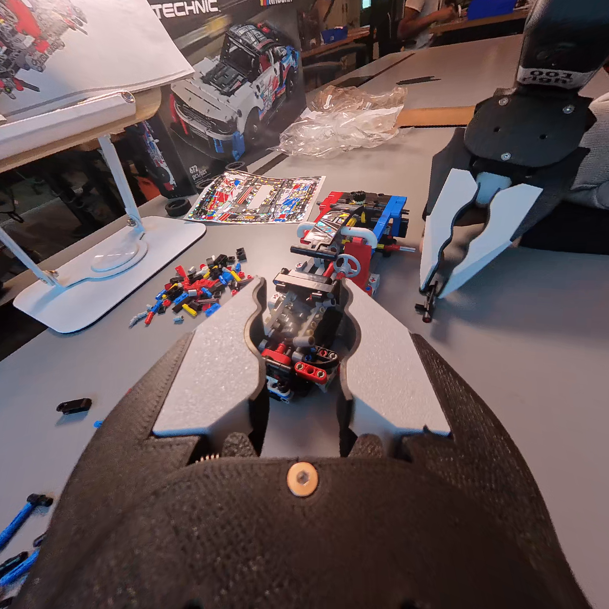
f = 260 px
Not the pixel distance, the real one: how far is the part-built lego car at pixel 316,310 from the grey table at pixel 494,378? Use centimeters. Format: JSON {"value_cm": 13.5}
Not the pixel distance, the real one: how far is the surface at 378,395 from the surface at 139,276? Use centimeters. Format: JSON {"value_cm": 35.1}
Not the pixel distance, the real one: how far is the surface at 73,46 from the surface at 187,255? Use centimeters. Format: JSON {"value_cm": 22.4}
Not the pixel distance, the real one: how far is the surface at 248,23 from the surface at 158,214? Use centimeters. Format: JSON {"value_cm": 38.0}
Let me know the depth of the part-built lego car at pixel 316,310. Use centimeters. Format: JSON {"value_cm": 20.2}
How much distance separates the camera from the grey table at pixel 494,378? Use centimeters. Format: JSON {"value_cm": 18.1}
